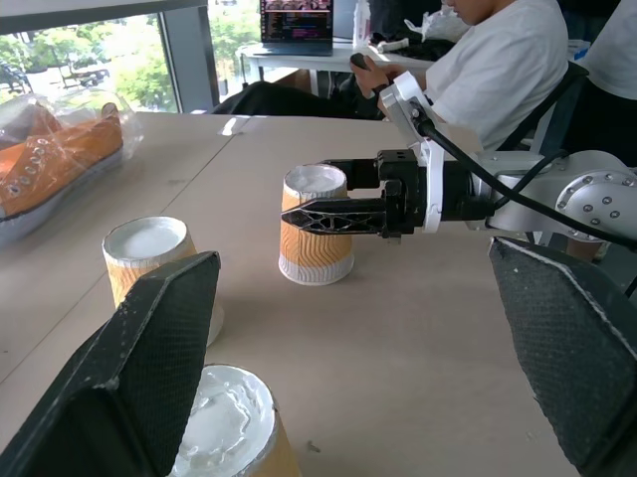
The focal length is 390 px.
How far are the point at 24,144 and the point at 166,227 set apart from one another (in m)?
0.281

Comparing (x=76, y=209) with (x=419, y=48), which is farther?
(x=419, y=48)

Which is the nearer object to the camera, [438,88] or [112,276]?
[112,276]

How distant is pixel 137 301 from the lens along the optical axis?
69mm

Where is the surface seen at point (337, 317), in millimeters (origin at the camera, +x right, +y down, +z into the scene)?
(16, 59, 301)

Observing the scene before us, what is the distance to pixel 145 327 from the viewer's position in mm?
64

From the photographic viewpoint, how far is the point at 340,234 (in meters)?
0.288

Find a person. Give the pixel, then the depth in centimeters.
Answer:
(497, 60), 82.9 centimeters

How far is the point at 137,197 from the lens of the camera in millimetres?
458

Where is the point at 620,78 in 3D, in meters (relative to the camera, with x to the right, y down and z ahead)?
(0.763, -0.408, 0.976)

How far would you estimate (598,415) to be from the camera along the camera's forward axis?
63mm

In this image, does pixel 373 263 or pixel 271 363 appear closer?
pixel 271 363

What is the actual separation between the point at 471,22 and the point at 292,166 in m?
0.709

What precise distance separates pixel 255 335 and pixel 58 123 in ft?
1.254

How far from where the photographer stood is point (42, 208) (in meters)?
0.391

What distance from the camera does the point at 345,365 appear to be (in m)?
0.266

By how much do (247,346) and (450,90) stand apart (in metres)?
0.808

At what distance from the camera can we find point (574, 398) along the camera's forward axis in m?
0.069
